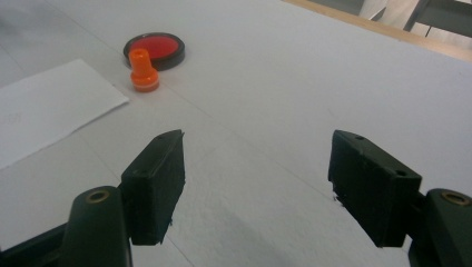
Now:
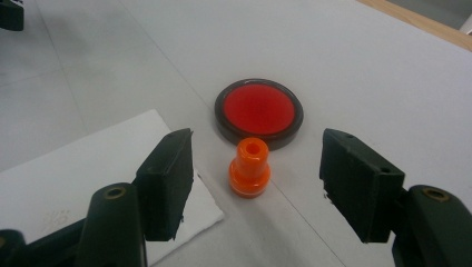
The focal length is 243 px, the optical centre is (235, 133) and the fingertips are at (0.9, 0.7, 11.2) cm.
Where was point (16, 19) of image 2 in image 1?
out of view
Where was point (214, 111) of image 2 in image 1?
[123, 54]
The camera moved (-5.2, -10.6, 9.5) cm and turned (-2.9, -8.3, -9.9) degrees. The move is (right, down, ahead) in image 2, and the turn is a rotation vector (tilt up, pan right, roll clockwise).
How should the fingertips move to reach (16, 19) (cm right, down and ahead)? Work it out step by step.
Match in image 1: out of view, so can't triangulate
Estimated depth ≈ 17.6 cm
Right of the camera = (x - centre x) × depth / focal length = (16 - 235) × 17.6 / 243 = -15.9 cm
Down from the camera = (y - centre y) × depth / focal length = (19 - 133) × 17.6 / 243 = -8.3 cm
Offset = (right, down, depth) - fingertips = (-15.9, -8.3, 17.6) - (0.9, 0.7, 11.2) = (-16.8, -9.0, 6.4) cm
Is that point where the fingertips would close? no
